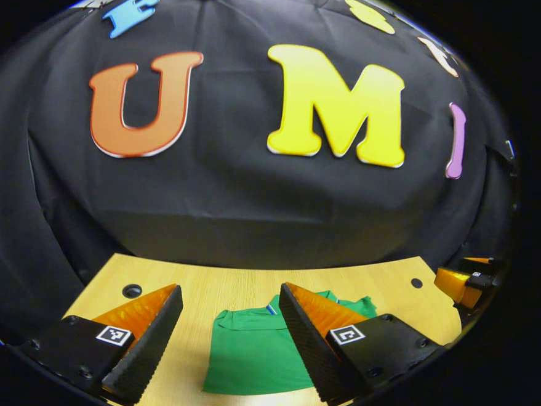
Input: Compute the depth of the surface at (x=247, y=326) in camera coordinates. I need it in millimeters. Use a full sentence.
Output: The surface at (x=247, y=326) lies at roughly 327 millimeters from the camera.
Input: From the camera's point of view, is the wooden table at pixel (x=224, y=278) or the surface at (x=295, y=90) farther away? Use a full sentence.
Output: Between the surface at (x=295, y=90) and the wooden table at pixel (x=224, y=278), the object deeper in the scene is the wooden table at pixel (x=224, y=278).
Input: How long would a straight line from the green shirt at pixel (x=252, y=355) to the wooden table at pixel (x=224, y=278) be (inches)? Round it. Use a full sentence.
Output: From the green shirt at pixel (x=252, y=355) to the wooden table at pixel (x=224, y=278) it is 10 inches.
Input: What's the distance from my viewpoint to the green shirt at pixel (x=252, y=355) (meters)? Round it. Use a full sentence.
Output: Relative to the camera, the green shirt at pixel (x=252, y=355) sits at a depth of 0.26 meters.
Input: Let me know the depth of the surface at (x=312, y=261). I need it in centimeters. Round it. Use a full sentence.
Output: Seen from the camera, the surface at (x=312, y=261) lies at a depth of 51 centimeters.
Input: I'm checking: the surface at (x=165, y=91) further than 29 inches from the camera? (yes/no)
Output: no
